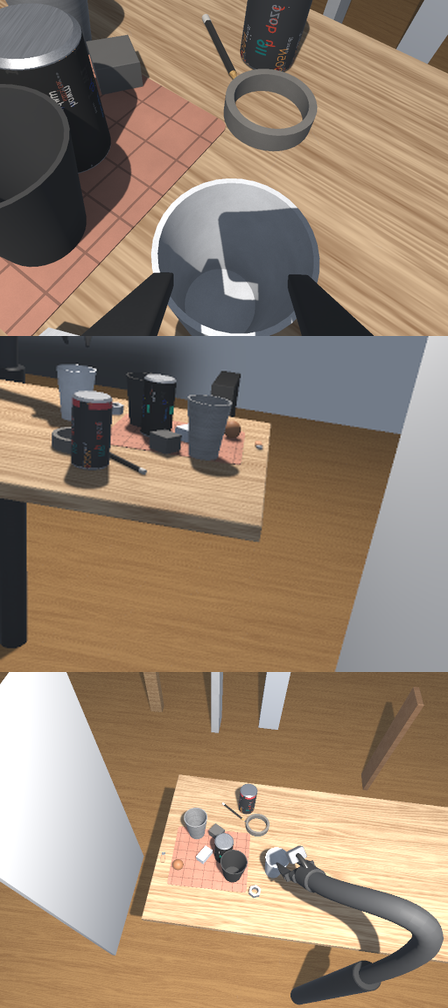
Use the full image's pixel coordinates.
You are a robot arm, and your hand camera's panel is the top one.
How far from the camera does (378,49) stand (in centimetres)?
46.1

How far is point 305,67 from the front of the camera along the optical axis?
0.43 m

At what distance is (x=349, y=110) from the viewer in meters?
0.39

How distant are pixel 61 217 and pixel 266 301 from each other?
0.14m

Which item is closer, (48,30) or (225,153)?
(48,30)

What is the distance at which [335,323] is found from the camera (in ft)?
0.30

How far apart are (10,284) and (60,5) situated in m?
0.24

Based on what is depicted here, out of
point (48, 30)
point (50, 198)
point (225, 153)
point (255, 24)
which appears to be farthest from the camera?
point (255, 24)

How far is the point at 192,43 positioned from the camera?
434 millimetres

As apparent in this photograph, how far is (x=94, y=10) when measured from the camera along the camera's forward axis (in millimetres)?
452

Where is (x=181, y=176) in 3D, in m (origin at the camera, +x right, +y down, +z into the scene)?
(-0.038, 0.007, 0.322)

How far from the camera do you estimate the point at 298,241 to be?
0.19m

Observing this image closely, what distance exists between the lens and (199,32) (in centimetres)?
44.7

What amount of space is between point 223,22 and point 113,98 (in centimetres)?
18.9

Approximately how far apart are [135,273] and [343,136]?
24.3 cm

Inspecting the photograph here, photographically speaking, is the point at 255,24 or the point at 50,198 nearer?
the point at 50,198

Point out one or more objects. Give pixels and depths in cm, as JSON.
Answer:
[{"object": "cup", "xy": [233, 257], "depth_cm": 25.8}, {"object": "can", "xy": [46, 67], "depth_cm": 22.0}, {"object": "pencil", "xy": [219, 46], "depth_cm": 42.0}, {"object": "block", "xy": [114, 63], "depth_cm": 34.9}]

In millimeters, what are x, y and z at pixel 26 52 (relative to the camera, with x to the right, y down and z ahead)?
(-119, -70, 217)
